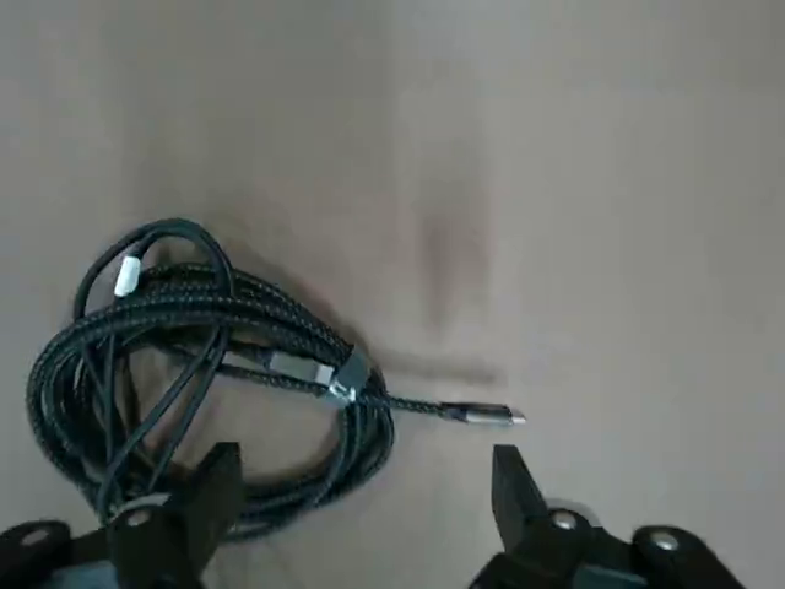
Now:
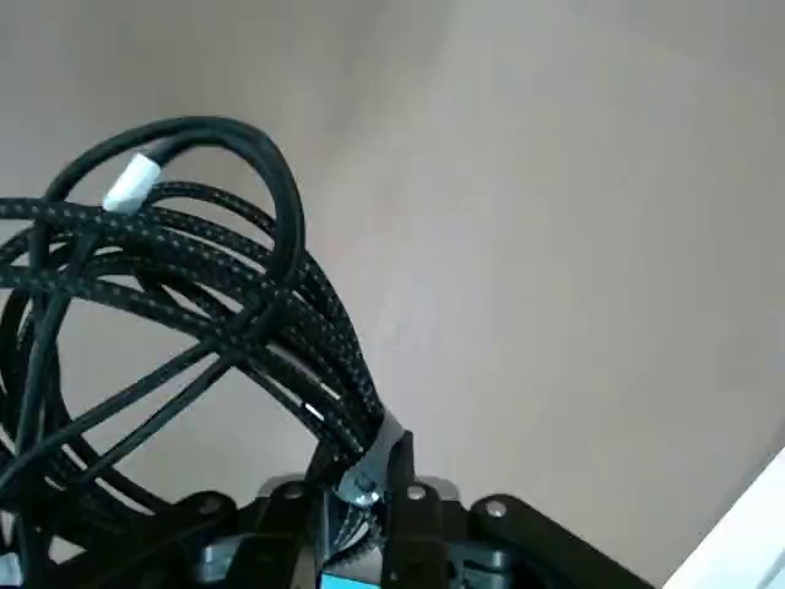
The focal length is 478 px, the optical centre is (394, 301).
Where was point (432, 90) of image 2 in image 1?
[498, 257]
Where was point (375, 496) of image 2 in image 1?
moved
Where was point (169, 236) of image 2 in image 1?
moved
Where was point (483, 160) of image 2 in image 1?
[606, 331]
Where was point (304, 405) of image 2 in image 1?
moved
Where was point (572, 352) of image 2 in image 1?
out of view
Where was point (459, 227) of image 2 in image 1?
[595, 437]
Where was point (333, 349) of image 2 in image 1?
moved
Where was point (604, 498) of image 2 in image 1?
out of view
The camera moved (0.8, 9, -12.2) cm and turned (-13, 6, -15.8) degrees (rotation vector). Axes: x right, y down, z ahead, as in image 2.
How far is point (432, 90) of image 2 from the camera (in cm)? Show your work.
In image 1: (498, 257)
Lens distortion: small
Corrected for the turn = (498, 257) rotated by (13, -6, 15.8) degrees = (473, 171)
Disparity in y = 171 - 90 = 81 px
Pixels from centre = 171 - 301 = -130 px
Depth = (focal length × move down - pixels from centre × move ahead) / disparity = (478 × 9 - (-130) × (-12.2)) / 81 = (4302 - 1586) / 81 = 2716 / 81 = 33.5 cm
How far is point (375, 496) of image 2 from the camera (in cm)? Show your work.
In image 1: it moved, so can't triangulate
Depth ≈ 13.9 cm
